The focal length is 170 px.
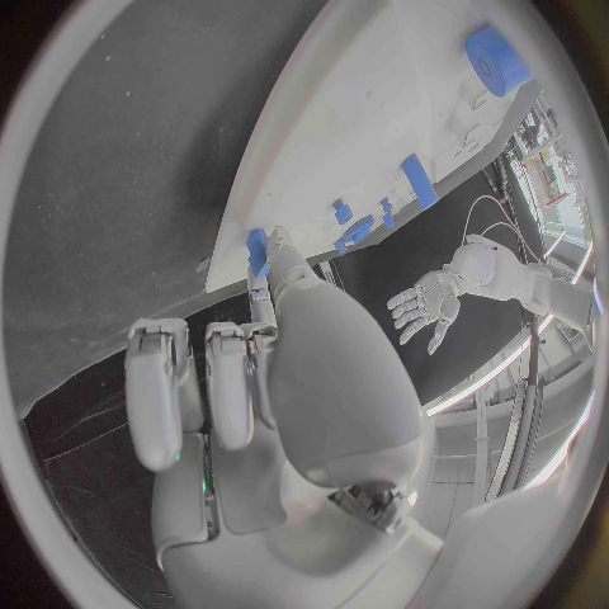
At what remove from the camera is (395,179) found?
140 mm

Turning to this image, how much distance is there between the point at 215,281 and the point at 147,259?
8.6 centimetres

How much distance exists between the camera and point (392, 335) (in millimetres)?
1027

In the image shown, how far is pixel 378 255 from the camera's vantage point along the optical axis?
99.1cm

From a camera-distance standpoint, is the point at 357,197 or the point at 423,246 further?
the point at 423,246

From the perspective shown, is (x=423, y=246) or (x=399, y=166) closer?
(x=399, y=166)

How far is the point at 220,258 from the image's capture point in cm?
13.6

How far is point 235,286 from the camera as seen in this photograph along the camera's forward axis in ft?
0.770

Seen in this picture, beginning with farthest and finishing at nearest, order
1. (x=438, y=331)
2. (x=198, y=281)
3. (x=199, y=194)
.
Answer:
1. (x=438, y=331)
2. (x=198, y=281)
3. (x=199, y=194)

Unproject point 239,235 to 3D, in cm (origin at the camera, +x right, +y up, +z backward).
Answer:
(-4.6, 4.2, -12.2)

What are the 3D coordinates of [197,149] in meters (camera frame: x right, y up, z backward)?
(-0.043, 0.053, -0.054)

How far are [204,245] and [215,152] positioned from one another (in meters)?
0.069

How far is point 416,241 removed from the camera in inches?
33.64

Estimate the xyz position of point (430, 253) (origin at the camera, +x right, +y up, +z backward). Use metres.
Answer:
(0.787, 0.246, -0.827)

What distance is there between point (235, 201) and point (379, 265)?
1.074m

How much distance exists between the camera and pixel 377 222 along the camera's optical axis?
340mm

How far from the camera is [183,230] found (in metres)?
0.090

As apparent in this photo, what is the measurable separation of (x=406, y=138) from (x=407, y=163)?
0.105 feet

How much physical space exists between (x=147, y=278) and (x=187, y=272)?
0.036m

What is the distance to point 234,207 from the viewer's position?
3.52 inches

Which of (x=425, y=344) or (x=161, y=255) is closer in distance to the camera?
(x=161, y=255)

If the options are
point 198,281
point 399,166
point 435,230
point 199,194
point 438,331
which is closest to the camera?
point 199,194

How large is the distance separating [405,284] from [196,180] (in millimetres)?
1116
